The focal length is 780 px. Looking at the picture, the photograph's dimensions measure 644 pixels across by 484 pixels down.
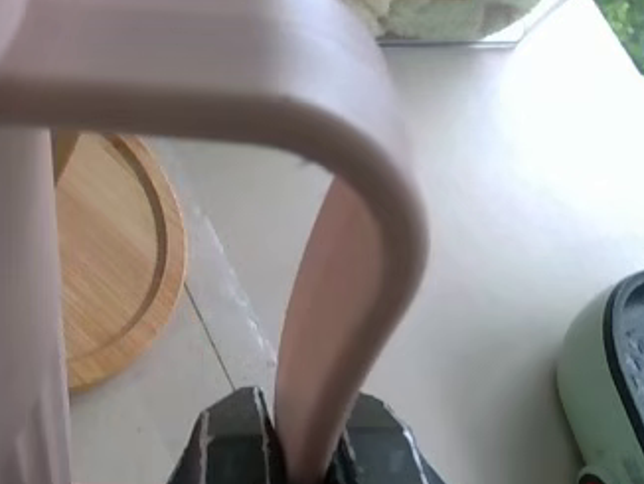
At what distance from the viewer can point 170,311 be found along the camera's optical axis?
0.907 ft

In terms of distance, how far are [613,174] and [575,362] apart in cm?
21.6

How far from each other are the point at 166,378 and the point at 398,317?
217 millimetres

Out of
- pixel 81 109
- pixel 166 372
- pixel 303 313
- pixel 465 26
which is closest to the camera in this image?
pixel 81 109

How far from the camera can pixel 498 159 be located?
47.4cm

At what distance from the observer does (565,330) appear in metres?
0.406

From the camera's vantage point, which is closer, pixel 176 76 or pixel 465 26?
pixel 176 76

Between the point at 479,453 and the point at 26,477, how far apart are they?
10.87 inches

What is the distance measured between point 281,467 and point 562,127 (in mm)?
489

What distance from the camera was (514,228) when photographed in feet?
1.450

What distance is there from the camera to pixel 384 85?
0.064 m

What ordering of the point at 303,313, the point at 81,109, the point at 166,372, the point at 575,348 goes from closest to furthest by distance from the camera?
the point at 81,109
the point at 303,313
the point at 166,372
the point at 575,348

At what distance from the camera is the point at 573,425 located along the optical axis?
35.5cm

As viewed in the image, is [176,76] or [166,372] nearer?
[176,76]

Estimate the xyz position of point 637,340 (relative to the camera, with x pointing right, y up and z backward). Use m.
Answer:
(0.134, -0.044, -0.355)

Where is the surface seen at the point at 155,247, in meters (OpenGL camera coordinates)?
(-0.061, -0.002, -0.283)

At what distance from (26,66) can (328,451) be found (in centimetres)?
4.3

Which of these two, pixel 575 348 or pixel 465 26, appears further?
pixel 465 26

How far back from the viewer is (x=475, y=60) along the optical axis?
51.3 centimetres

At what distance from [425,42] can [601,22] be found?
0.223 meters

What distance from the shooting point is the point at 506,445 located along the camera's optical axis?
342 millimetres

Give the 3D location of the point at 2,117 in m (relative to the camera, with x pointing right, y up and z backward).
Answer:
(-0.022, 0.009, -0.053)

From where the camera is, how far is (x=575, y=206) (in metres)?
0.488
